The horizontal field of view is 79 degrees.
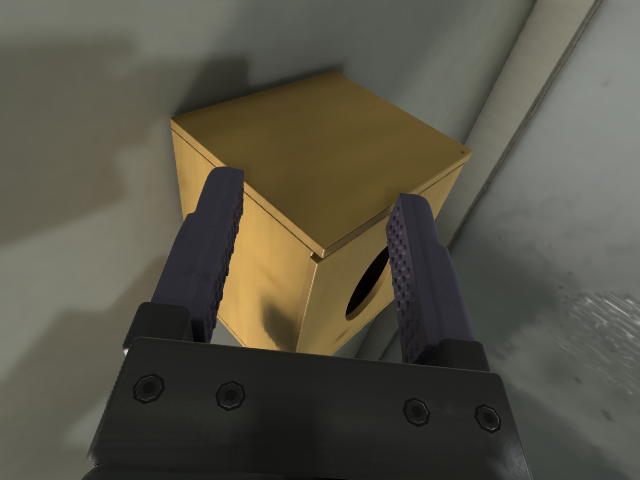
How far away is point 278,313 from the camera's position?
16.8cm

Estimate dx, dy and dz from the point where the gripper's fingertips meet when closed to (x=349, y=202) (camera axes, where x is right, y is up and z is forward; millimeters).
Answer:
(11, 0, 9)

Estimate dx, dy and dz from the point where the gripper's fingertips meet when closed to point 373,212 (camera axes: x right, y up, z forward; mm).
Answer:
(19, -4, 7)

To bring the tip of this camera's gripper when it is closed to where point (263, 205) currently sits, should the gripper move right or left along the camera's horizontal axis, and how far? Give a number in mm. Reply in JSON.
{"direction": "left", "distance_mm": 20}

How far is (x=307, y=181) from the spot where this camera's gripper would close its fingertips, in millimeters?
16

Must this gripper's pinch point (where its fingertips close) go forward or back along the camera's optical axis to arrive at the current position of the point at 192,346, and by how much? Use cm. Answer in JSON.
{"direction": "back", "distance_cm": 6.2}

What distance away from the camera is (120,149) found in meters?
0.15

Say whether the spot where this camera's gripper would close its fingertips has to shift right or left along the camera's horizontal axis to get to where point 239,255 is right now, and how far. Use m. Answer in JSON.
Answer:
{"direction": "left", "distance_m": 0.035}

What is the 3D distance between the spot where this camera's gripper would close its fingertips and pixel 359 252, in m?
0.03

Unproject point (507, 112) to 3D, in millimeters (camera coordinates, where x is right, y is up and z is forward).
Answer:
(204, 139, 421)

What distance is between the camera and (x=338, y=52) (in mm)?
207

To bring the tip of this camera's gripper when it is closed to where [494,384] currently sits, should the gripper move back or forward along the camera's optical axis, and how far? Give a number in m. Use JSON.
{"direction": "back", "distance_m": 0.058}

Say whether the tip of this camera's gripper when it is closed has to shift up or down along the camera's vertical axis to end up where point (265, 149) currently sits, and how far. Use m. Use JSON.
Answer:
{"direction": "up", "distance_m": 0.022}

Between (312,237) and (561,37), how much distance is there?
378 millimetres

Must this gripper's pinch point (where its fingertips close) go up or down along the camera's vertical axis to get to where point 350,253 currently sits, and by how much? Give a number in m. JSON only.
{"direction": "down", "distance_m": 0.018}

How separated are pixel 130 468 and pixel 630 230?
49.7 cm

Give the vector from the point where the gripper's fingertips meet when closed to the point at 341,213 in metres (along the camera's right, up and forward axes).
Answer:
(0.008, -0.004, 0.004)

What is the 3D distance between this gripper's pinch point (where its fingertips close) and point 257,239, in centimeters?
3.4

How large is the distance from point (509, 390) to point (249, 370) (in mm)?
668

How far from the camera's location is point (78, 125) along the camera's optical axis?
133mm
